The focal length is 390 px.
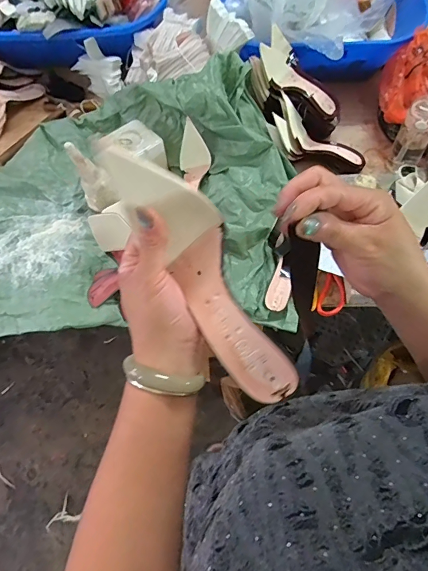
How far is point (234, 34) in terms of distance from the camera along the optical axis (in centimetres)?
87.9

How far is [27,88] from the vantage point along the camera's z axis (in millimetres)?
1136

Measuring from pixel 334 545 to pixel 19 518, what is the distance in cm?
152.4

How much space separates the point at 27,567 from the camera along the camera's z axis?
51.66 inches

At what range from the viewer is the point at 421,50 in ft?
2.779

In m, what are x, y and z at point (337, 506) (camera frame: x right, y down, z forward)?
(0.070, 0.124, 0.213)

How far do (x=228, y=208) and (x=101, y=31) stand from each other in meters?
0.594

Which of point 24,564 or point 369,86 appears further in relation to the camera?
point 24,564

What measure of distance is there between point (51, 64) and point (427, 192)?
107.0 cm

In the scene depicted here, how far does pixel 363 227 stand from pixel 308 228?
0.044 m

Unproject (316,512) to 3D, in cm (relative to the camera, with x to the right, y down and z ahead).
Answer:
(5.7, 12.5, 21.1)

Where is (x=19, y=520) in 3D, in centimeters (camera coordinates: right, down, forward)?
(-65.6, 80.0, 135.9)

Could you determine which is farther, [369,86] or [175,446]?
[369,86]

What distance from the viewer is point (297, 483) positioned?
0.751 ft

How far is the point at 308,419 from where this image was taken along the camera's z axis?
0.390 m

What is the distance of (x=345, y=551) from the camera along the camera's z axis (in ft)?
0.622

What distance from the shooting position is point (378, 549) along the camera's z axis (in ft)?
0.610

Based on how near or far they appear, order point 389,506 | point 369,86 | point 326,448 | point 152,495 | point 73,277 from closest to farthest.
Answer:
1. point 389,506
2. point 326,448
3. point 152,495
4. point 73,277
5. point 369,86

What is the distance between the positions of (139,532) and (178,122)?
837mm

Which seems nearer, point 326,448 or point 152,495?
point 326,448

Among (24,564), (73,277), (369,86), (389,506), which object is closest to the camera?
(389,506)

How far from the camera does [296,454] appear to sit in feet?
0.856

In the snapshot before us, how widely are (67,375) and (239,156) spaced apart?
1.091 metres
